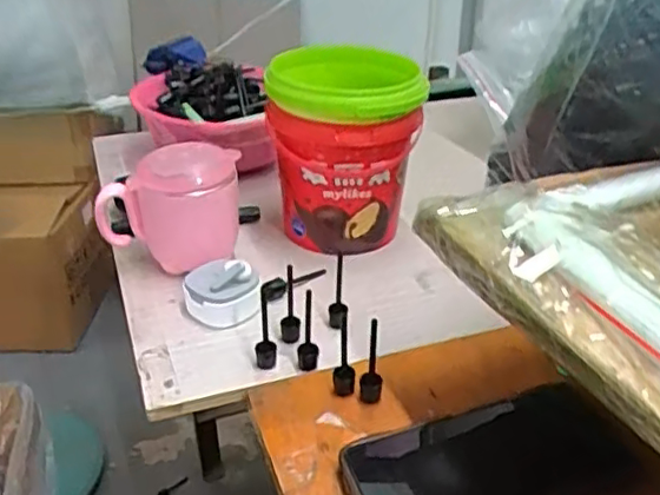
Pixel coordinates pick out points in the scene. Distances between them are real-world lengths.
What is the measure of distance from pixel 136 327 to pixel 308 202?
17.2cm

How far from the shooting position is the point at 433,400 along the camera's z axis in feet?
1.501

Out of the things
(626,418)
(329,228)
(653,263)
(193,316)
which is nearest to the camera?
(626,418)

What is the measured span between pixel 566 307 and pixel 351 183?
28.2cm

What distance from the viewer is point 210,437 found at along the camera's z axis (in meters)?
1.273

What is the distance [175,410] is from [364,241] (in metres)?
0.230

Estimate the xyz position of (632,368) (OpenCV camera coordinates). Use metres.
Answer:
(0.124, 0.050, 0.282)

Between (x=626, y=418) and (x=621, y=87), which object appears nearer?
(x=626, y=418)

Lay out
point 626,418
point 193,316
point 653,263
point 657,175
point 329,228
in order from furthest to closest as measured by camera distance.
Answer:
point 329,228
point 193,316
point 657,175
point 653,263
point 626,418

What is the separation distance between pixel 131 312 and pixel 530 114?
1.128ft

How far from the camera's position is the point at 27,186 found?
64.22 inches

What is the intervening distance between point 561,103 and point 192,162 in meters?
0.282

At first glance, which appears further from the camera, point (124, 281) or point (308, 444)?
point (124, 281)

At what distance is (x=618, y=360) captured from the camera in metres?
0.288

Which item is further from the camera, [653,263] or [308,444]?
[308,444]

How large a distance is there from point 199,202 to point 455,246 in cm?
24.4

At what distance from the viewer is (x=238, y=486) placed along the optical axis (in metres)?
1.261

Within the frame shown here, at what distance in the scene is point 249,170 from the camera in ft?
2.408

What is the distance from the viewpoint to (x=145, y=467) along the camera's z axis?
1.331 m

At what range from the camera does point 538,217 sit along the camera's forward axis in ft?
1.189

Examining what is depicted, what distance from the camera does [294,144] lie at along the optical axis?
1.868ft

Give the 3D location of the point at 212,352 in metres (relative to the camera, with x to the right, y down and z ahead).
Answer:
(-0.085, 0.076, 0.511)

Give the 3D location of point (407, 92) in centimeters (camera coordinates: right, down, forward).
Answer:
(6.0, -12.1, 54.3)
